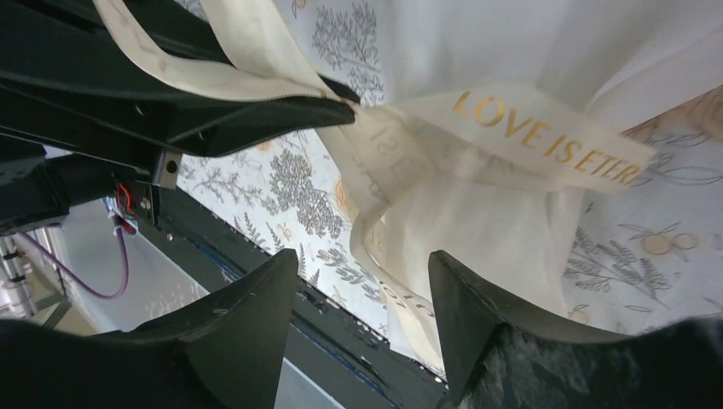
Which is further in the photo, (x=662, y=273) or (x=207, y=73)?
(x=662, y=273)

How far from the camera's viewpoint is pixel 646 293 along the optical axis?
0.624 ft

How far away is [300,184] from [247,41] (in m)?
0.188

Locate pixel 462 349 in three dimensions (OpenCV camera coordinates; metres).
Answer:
(0.026, 0.037, 0.097)

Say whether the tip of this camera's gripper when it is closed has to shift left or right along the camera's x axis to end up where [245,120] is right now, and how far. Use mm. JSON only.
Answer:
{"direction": "left", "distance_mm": 50}

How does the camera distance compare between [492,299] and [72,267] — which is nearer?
[492,299]

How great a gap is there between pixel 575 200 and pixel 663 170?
0.127ft

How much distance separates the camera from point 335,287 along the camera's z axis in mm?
324

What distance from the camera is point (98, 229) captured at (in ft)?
1.973

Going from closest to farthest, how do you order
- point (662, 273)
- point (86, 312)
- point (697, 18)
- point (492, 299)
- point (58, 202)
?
point (492, 299) → point (697, 18) → point (662, 273) → point (58, 202) → point (86, 312)

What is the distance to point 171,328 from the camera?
6.9 centimetres

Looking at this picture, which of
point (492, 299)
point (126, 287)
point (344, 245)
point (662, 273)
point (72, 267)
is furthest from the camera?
point (72, 267)

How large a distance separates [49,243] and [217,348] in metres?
0.999

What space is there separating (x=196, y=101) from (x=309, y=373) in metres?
0.328

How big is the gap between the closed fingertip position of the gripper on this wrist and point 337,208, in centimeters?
14.3

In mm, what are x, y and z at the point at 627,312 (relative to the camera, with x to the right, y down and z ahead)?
(143, 56, 198)

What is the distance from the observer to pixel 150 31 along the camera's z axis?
0.387 feet

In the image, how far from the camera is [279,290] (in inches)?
4.55

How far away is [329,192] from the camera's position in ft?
0.946

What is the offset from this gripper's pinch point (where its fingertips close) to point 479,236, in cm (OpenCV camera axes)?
(6.7, -0.2, 6.5)

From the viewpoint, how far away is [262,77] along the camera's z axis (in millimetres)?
124

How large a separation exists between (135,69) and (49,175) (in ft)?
1.316

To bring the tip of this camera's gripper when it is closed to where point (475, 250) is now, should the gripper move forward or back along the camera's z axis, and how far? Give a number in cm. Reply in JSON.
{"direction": "forward", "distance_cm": 6.8}

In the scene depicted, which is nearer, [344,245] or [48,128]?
[48,128]

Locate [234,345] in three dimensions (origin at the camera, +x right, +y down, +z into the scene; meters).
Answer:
(-0.028, 0.029, 0.077)

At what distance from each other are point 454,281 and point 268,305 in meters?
0.053

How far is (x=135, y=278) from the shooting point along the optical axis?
22.82 inches
